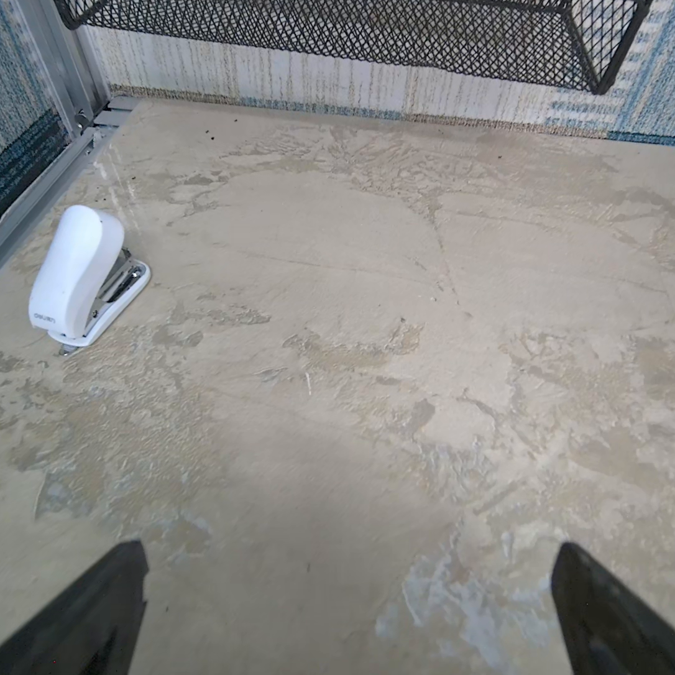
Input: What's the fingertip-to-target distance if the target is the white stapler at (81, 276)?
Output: Around 0.175 meters to the white stapler at (81, 276).
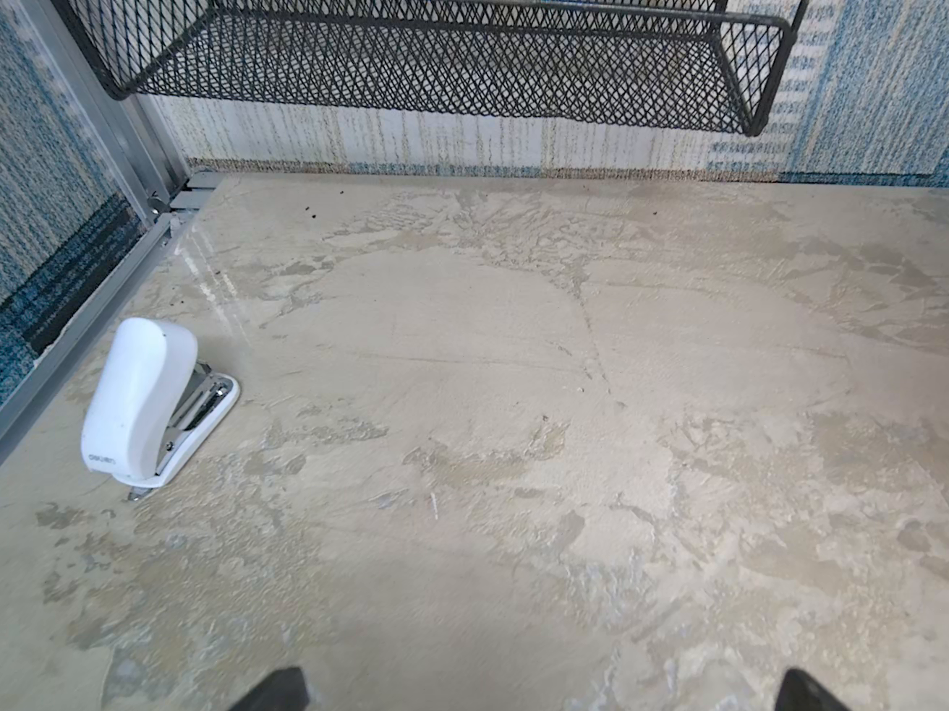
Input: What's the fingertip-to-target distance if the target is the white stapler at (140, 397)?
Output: Around 0.187 meters to the white stapler at (140, 397).
